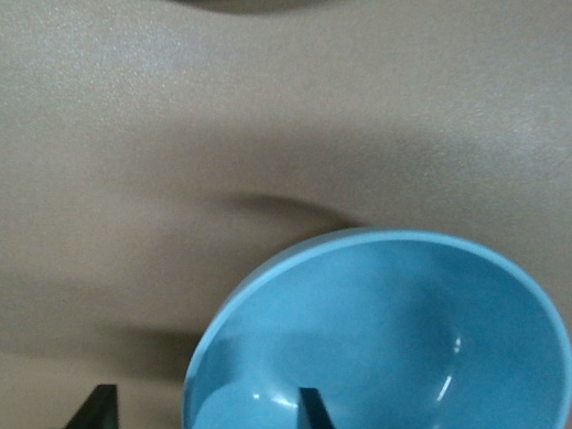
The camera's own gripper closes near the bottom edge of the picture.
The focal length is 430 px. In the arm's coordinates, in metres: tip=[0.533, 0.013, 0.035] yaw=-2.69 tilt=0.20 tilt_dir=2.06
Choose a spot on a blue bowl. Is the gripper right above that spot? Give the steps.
Blue bowl: pixel (432, 347)
Going straight down, the gripper lands at: (207, 420)
Error right in the image ≈ 0.100 m
Error up in the image ≈ 0.013 m
Image right, in the arm's axes = (cos(yaw), sin(yaw)) = (cos(-2.69), sin(-2.69)) = (-0.900, -0.436)
Image up, in the arm's axes = (-sin(yaw), cos(yaw)) = (0.436, -0.900)
Move = error right × image right + error up × image up = 0.100 × (-0.900, -0.436) + 0.013 × (0.436, -0.900) = (-0.084, -0.055) m
Target = tip + move = (0.533, 0.013) + (-0.084, -0.055) = (0.449, -0.042) m
Distance to move = √((-0.084)² + (-0.055)²) = 0.100 m
Lined up (within 0.02 m)? 0.100 ≥ 0.02, so no
